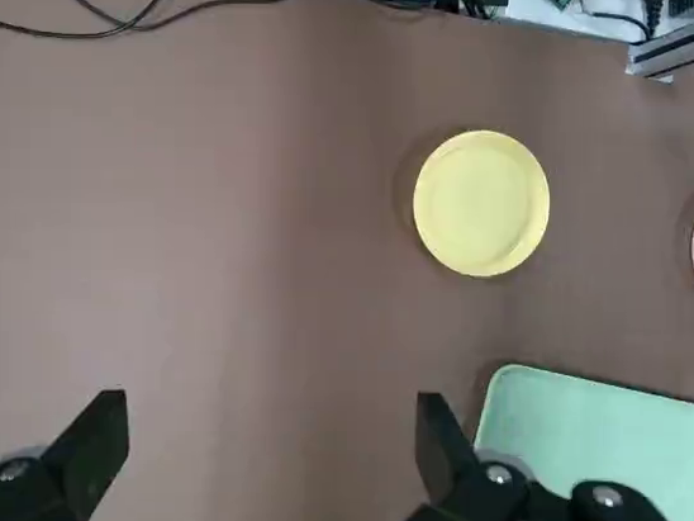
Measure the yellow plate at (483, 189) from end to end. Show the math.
Real span ≈ 18.5 cm
Opposite edges: (481, 131), (481, 275)
Span in the image = 275 − 131 = 144 px
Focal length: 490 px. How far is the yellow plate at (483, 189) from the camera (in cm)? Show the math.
Distance from the camera = focal length × real span / span in the image = 490 × 18.5 / 144 = 63.0 cm
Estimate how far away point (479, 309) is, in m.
0.65
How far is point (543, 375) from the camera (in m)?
0.66
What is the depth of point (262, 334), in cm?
61.5
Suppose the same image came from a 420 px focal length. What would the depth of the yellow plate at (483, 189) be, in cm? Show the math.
Distance from the camera = focal length × real span / span in the image = 420 × 18.5 / 144 = 54.0 cm
